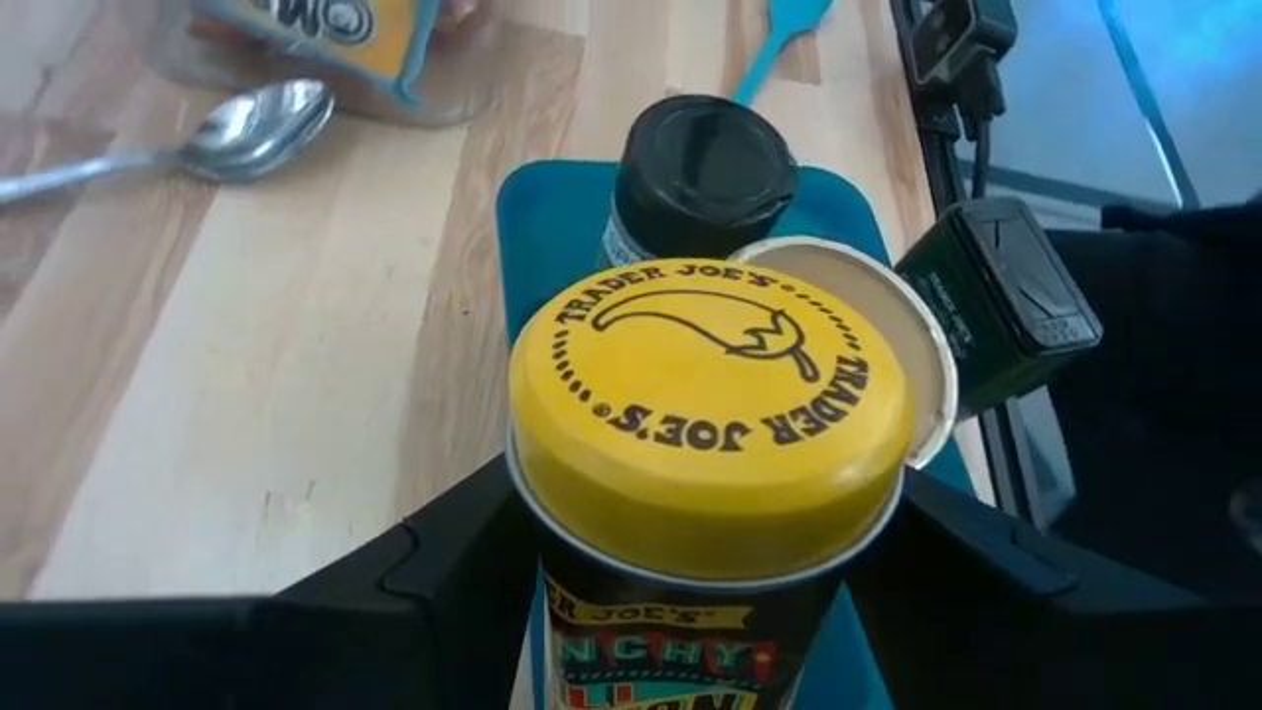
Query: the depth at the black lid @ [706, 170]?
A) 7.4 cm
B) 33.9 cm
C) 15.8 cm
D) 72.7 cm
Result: C
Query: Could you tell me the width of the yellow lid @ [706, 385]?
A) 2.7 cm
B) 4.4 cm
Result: B
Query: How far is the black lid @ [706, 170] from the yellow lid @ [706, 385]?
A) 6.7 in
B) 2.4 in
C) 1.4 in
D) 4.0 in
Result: D
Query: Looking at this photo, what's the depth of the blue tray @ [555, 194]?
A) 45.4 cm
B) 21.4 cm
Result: B
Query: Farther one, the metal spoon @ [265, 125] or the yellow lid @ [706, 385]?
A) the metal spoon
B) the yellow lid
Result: A
